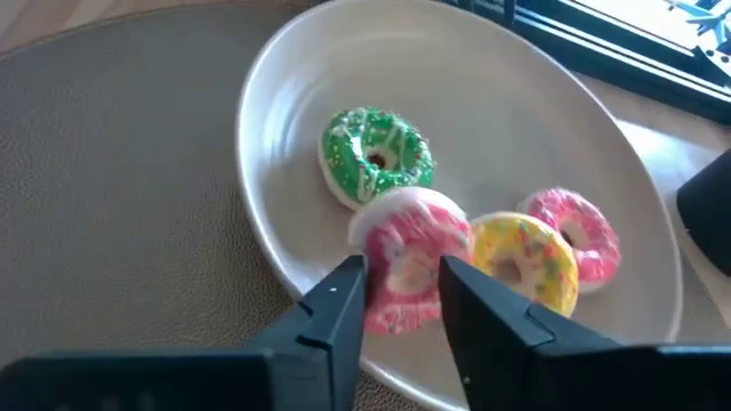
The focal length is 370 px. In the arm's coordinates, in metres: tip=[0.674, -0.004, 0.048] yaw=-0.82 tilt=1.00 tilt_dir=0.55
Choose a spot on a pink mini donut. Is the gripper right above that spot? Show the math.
Pink mini donut: at (408, 257)
Spot straight below the gripper: (406, 269)
Offset right in the picture ≈ 0.001 m
Offset up in the picture ≈ 0.004 m
Picture right, in the arm's axes = (cos(yaw), sin(yaw)) = (cos(-0.82), sin(-0.82)) = (0.682, -0.731)
Picture up, in the arm's axes = (-sin(yaw), cos(yaw)) = (0.731, 0.682)
Move = offset right * picture right + offset up * picture up = 0.001 * (0.682, -0.731) + 0.004 * (0.731, 0.682) = (0.004, 0.002) m
Target = tip + move = (0.674, -0.004) + (0.004, 0.002) = (0.678, -0.002) m
Distance to move = sqrt(0.004^2 + 0.002^2) = 0.004 m
Lined up (within 0.02 m)? 0.004 < 0.02, so yes
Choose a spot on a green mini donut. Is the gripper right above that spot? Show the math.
Green mini donut: at (377, 154)
Spot straight below the gripper: (406, 269)
Offset right in the picture ≈ -0.002 m
Offset up in the picture ≈ 0.062 m
Picture right, in the arm's axes = (cos(yaw), sin(yaw)) = (cos(-0.82), sin(-0.82)) = (0.682, -0.731)
Picture up, in the arm's axes = (-sin(yaw), cos(yaw)) = (0.731, 0.682)
Move = offset right * picture right + offset up * picture up = -0.002 * (0.682, -0.731) + 0.062 * (0.731, 0.682) = (0.044, 0.044) m
Target = tip + move = (0.674, -0.004) + (0.044, 0.044) = (0.718, 0.040) m
Distance to move = sqrt(0.044^2 + 0.044^2) = 0.062 m
Lined up (within 0.02 m)? 0.062 >= 0.02, so no
